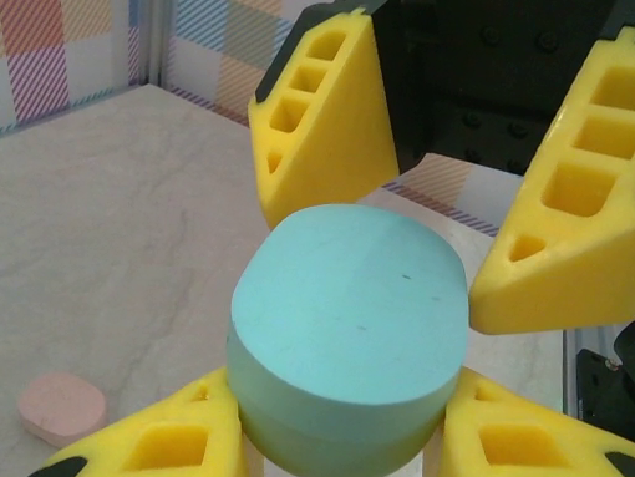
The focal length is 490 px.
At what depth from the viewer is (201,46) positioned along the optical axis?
800 millimetres

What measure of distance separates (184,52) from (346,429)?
0.854 m

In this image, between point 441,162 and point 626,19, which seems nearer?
point 626,19

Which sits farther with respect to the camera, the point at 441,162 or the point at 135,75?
the point at 135,75

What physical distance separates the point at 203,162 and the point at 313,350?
0.629 m

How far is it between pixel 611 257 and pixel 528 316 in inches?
0.75

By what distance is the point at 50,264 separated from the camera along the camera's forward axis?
0.471 metres

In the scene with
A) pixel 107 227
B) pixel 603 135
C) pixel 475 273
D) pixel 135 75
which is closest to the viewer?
pixel 603 135

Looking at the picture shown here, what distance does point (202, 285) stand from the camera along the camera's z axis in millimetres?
495

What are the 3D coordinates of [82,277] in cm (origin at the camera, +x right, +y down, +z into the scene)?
(-22.0, 3.6, 46.8)

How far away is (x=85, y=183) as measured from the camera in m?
0.573

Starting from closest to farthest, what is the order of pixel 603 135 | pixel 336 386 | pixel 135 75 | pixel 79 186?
pixel 336 386
pixel 603 135
pixel 79 186
pixel 135 75

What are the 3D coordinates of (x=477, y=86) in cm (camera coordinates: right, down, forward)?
(5.0, -4.8, 15.0)

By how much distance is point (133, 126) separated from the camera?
27.38 inches

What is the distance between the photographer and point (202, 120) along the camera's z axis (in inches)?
29.82

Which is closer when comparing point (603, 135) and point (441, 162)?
point (603, 135)

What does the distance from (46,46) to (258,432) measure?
0.726 meters

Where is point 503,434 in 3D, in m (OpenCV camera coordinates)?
(0.026, 0.027, 0.067)

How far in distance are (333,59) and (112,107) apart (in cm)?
67.4

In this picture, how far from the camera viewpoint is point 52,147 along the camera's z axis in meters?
0.611

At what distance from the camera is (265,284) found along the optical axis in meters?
0.079

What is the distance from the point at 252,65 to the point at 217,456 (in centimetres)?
78.7

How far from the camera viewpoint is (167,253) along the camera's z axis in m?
0.519
